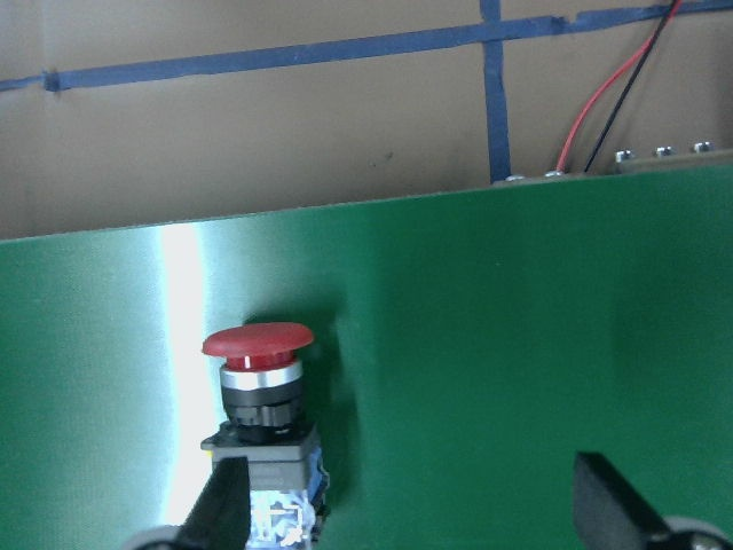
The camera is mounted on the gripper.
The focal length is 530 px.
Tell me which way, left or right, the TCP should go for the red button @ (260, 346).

Left

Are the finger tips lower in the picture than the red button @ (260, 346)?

Yes

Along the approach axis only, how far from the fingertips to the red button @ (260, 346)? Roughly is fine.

3 centimetres

